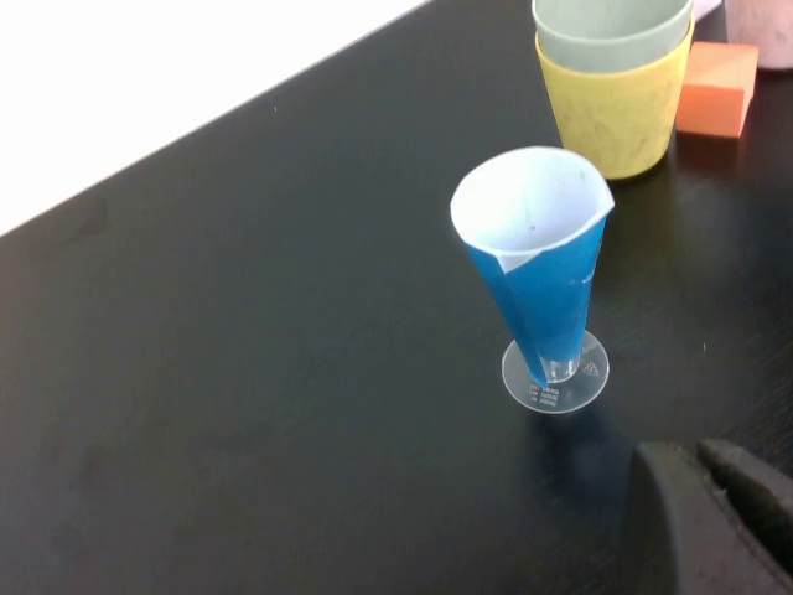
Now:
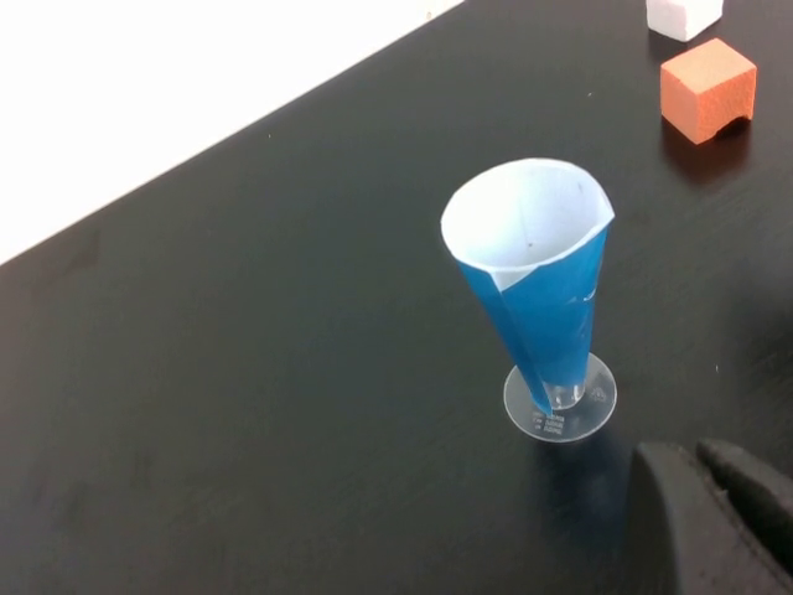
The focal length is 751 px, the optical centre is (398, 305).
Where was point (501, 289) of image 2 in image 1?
[505, 271]
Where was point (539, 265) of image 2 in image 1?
[542, 250]
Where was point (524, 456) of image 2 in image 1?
[520, 426]
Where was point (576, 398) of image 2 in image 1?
[570, 372]
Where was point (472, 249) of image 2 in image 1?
[479, 233]
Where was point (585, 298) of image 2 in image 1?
[583, 280]
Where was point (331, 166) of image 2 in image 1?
[336, 142]
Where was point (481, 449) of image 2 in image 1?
[479, 419]
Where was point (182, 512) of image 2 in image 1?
[195, 473]
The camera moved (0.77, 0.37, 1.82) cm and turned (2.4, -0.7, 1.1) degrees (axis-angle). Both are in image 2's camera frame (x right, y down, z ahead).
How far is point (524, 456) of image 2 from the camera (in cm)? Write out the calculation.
Match in image 1: (520, 426)
Lens distortion: small
Without the rotation = (520, 426) rotated by (-2.4, 0.7, -1.1) degrees = (533, 456)
Parallax in x = 533 - 524 = 9 px, too small to triangulate
Estimated depth ≈ 35.0 cm
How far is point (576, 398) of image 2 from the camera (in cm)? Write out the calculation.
Match in image 1: (570, 372)
Lens distortion: small
Without the rotation = (570, 372) rotated by (-2.4, 0.7, -1.1) degrees = (582, 401)
Parallax in x = 582 - 576 = 6 px, too small to triangulate
Estimated depth ≈ 35.4 cm
